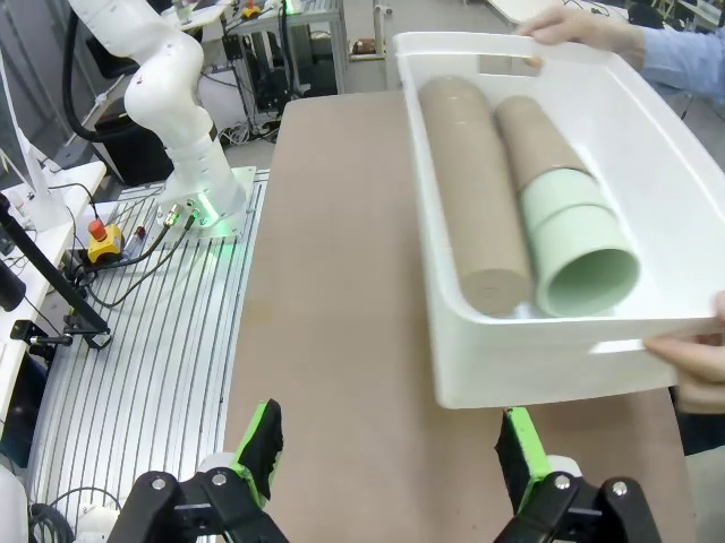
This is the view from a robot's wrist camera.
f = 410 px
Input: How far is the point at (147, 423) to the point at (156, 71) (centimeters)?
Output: 59.5 cm
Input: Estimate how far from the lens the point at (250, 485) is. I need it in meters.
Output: 0.092 m
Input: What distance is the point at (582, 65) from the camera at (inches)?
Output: 13.9 in
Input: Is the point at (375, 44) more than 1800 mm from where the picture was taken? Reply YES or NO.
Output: YES
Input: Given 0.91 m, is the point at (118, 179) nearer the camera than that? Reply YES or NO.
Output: NO
